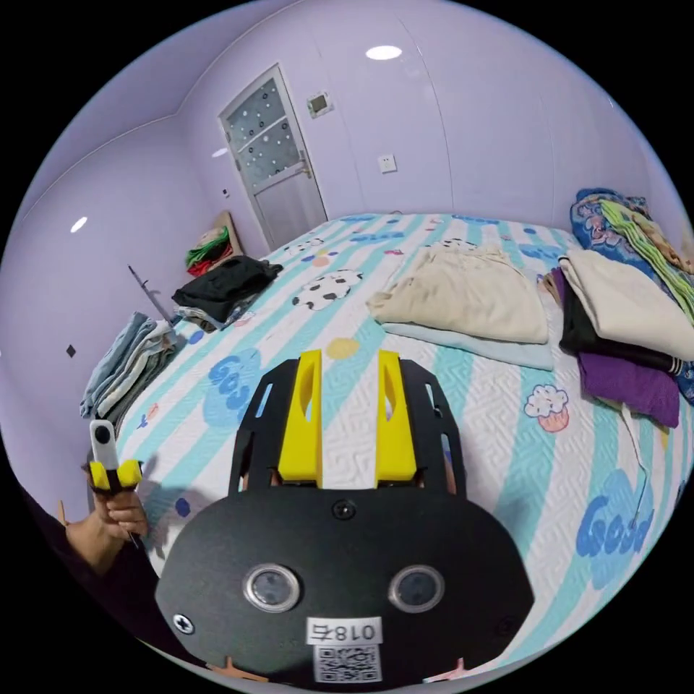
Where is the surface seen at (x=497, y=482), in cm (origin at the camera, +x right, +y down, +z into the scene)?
(15.6, 13.4, 15.7)

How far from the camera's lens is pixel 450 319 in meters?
0.29

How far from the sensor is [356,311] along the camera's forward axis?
0.41m

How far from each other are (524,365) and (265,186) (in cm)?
203.8

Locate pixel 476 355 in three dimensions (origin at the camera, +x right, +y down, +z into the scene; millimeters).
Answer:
(190, 0, 273)

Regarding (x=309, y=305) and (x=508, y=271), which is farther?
(x=309, y=305)

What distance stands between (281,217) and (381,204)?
3.166ft

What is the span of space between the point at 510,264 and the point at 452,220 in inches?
25.62

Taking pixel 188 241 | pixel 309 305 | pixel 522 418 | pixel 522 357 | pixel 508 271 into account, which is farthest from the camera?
pixel 188 241

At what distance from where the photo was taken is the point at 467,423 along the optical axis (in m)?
0.21

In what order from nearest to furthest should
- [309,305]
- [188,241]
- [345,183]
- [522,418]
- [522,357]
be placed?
1. [522,418]
2. [522,357]
3. [309,305]
4. [345,183]
5. [188,241]

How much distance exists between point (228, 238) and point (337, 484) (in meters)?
2.49

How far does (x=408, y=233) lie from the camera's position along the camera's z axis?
2.396ft

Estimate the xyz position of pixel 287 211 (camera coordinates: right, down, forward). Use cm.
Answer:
(-52.4, -120.3, 142.8)

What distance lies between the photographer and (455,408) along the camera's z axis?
23.1 centimetres

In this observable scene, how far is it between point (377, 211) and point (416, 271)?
997 mm

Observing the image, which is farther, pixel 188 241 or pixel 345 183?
pixel 188 241

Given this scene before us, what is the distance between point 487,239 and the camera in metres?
0.57

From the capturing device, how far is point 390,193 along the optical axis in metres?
0.95

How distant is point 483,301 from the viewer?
28.8cm

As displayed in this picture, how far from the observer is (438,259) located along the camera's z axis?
0.39 metres

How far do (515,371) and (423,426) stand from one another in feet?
0.85

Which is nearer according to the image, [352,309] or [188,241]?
[352,309]
